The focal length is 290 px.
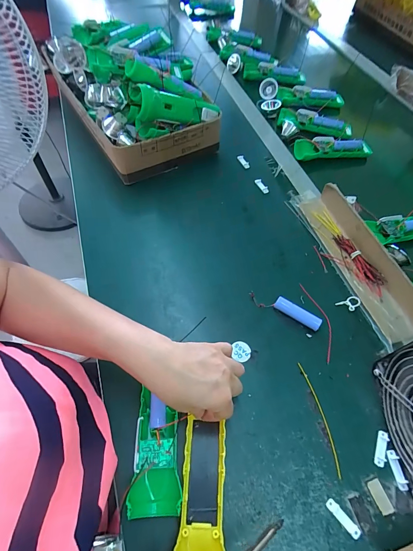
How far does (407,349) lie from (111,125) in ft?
1.80

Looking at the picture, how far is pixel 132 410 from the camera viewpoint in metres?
0.40

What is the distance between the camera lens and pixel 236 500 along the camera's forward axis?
0.31 meters

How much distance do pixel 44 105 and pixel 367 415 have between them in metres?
0.68

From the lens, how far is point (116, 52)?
21.31 inches

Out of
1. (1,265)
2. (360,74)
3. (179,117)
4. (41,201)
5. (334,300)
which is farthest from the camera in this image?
(41,201)

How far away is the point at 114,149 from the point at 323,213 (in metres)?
0.39

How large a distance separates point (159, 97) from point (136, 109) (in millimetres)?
47

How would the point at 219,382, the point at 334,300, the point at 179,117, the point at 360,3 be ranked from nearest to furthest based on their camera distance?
the point at 219,382
the point at 334,300
the point at 179,117
the point at 360,3

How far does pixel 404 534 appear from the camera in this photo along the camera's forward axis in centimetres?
29.7

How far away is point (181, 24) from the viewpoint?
3.606ft

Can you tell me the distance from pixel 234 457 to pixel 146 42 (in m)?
0.73

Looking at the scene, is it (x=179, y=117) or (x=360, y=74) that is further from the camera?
(x=360, y=74)

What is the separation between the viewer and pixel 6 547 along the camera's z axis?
0.17m

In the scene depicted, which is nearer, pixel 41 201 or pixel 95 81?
pixel 95 81

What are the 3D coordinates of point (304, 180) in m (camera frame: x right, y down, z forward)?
(0.200, -0.193, 0.600)

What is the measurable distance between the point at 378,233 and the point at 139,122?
45.2cm

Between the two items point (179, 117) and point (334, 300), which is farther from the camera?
point (179, 117)

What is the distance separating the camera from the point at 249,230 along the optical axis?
52.1 centimetres

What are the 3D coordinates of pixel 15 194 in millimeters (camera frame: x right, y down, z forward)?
(-939, -396, 1449)

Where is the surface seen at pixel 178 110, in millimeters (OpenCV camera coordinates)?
(-49, -294, 527)

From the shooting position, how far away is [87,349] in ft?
0.96

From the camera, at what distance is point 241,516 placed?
0.30m
